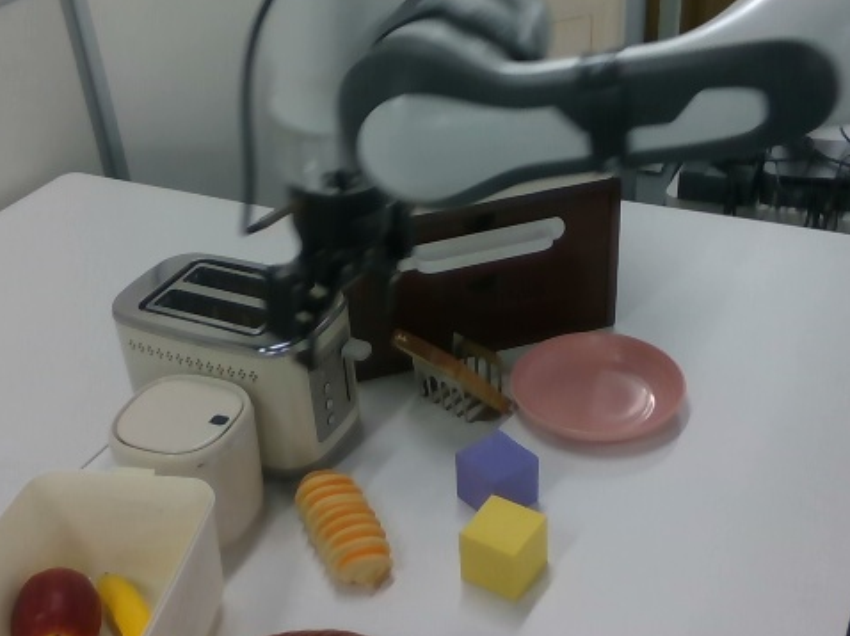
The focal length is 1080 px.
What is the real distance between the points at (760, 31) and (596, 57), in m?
0.080
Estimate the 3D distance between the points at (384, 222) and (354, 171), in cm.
6.6
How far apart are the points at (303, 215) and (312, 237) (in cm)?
1.7
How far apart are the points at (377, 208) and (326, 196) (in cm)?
3.9
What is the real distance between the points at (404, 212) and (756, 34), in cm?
35.1
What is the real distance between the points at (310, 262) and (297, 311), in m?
0.037
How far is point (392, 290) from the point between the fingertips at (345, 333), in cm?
5.1
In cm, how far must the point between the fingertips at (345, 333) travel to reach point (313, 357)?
5.2
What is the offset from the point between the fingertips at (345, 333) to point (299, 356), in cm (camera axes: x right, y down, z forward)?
-3.4, 1.7, -4.5
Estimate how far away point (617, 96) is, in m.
0.552
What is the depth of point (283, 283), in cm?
77.3
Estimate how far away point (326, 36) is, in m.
0.656
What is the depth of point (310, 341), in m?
0.825
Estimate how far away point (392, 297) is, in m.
0.887
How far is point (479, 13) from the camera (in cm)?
61.3
